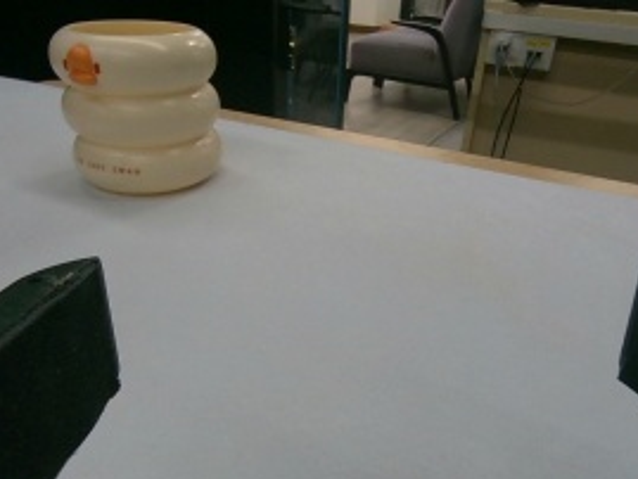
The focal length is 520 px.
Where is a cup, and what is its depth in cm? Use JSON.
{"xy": [134, 65], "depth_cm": 30.5}
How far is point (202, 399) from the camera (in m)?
0.197
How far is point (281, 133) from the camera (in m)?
0.495
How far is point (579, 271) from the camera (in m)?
0.290
